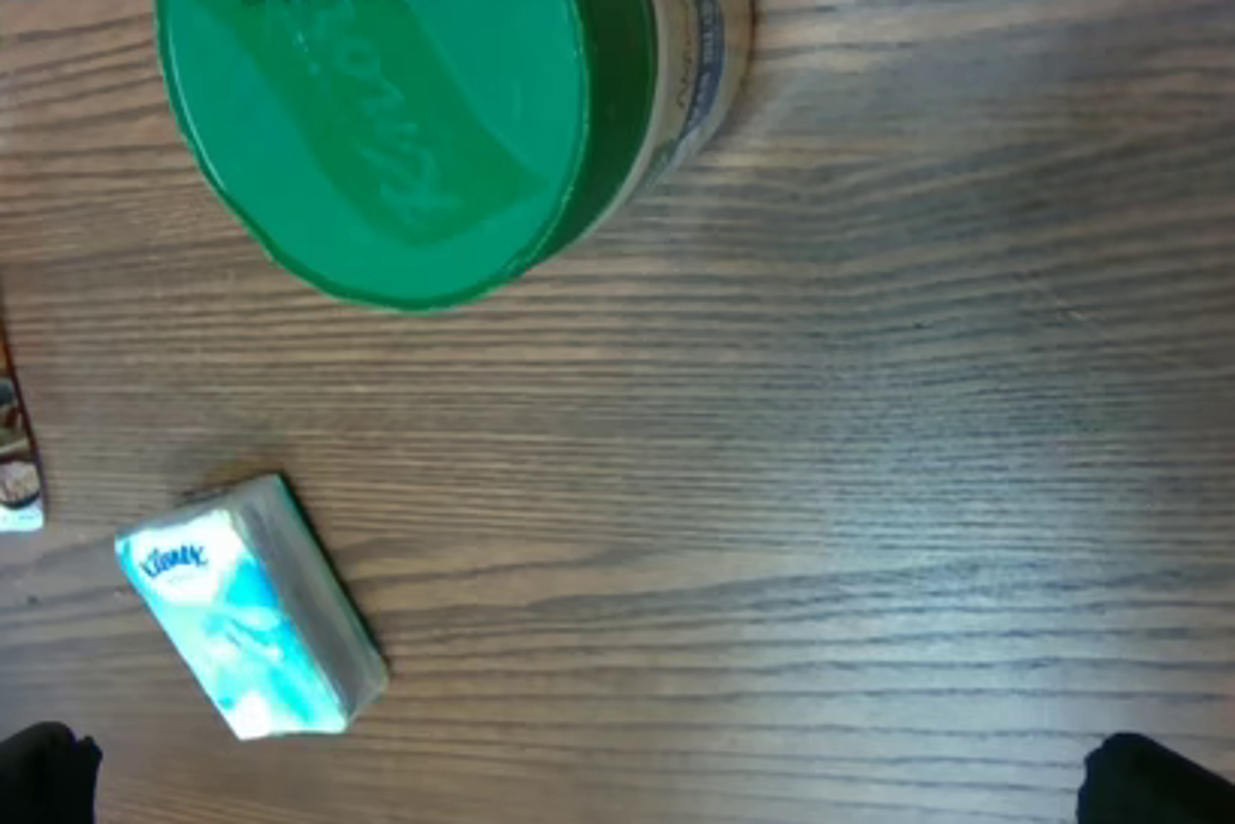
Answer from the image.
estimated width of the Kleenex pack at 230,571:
2 in
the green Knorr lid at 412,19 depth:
5 in
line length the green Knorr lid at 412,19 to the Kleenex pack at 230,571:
7 in
